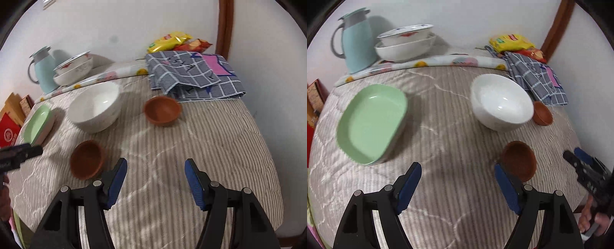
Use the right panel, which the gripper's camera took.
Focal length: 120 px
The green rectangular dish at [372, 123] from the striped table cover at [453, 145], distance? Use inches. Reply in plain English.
Straight-line distance, the green rectangular dish at [372, 123] to the striped table cover at [453, 145]: 6.1 in.

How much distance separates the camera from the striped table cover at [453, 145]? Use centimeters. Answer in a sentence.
The striped table cover at [453, 145] lies at roughly 19.5 cm from the camera.

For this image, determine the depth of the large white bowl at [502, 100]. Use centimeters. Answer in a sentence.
Seen from the camera, the large white bowl at [502, 100] lies at a depth of 23.3 cm.

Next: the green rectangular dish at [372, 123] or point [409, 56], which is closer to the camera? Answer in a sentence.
Depth-wise, of the green rectangular dish at [372, 123] and point [409, 56], the nearer is the green rectangular dish at [372, 123].

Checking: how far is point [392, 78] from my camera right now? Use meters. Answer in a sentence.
Along the camera's viewing axis, point [392, 78] is 0.250 m out.

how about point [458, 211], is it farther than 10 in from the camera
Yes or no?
No

